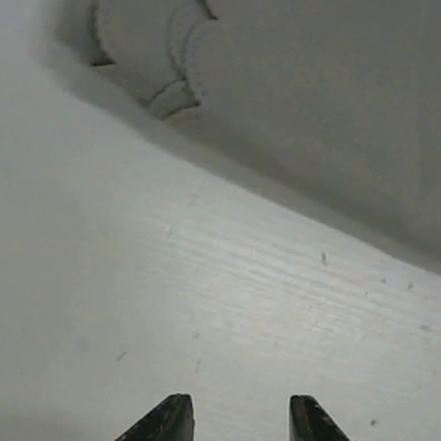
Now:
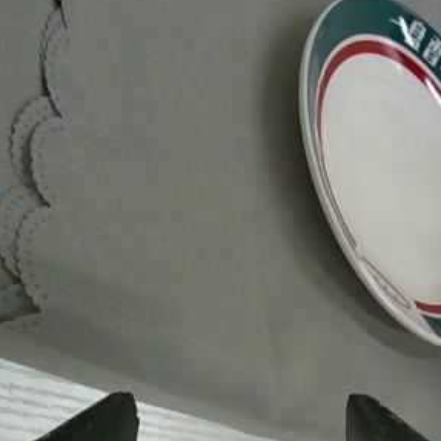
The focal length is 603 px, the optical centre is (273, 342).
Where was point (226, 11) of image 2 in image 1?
out of view
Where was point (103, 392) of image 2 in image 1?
[256, 195]
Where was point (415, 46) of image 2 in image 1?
out of view
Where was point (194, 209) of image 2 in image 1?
[353, 33]
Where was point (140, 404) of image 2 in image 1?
[288, 211]
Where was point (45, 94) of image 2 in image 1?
out of view
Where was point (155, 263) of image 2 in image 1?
[309, 79]
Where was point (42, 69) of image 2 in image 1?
out of view
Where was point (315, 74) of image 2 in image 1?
out of view
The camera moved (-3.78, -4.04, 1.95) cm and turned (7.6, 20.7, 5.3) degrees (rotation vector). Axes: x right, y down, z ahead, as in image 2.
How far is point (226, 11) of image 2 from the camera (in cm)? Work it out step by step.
Same point in image 1: out of view, so can't triangulate
Depth by eye ≈ 26.8 cm
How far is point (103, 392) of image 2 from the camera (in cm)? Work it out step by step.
Same point in image 1: (256, 195)
Lens distortion: small
Without the rotation = (256, 195) rotated by (-7.6, -20.7, -5.3) degrees = (18, 283)
Shift in y = 283 − 392 = -109 px
Pixels from centre = 283 − 342 = -59 px
Depth = (focal length × move down − pixels from centre × move ahead) / shift = (603 × (-4.04) − (-59) × 1.95) / (-109) = (-2436.12 − (-115.05)) / (-109) = -2321.07 / (-109) = 21.3 cm
